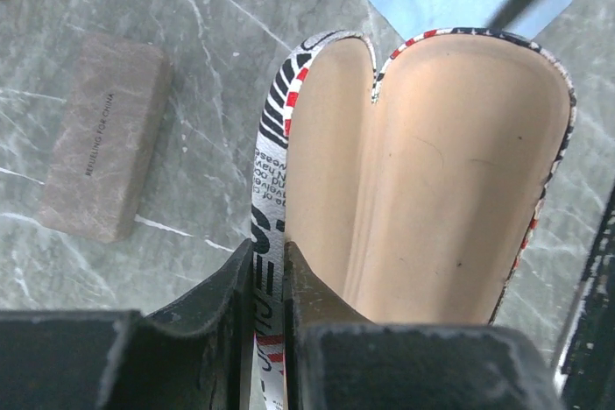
the printed pouch or the brown rectangular case farther away: brown rectangular case
length (the brown rectangular case) (metres): 0.158
straight-line distance the printed pouch at pixel x=434, y=173 to the brown rectangular case at pixel x=105, y=147 (metres): 0.250
